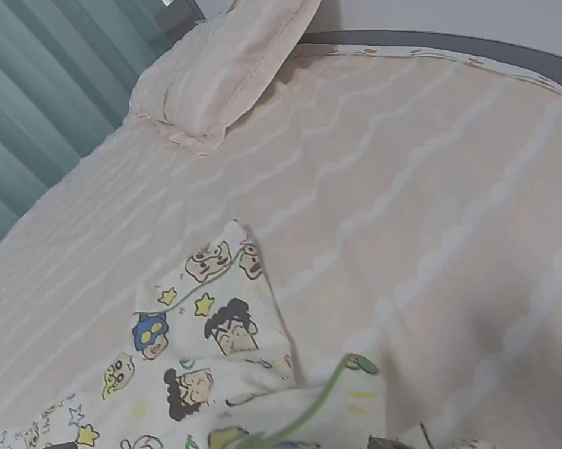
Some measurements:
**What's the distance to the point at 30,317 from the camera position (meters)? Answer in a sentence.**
The distance between the lens and the point at 30,317 is 0.39 m.

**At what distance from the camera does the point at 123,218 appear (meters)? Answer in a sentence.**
From where the picture was taken, the point at 123,218 is about 0.47 m away.

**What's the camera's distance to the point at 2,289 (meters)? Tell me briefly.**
The point at 2,289 sits 0.54 m from the camera.

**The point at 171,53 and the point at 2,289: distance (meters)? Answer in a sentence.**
The point at 2,289 lies at a distance from the point at 171,53 of about 0.84 m.

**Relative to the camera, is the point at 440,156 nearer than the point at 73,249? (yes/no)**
yes

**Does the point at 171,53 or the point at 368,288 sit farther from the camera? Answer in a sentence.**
Ranking the point at 171,53 and the point at 368,288 by depth, the farther comes out as the point at 171,53.

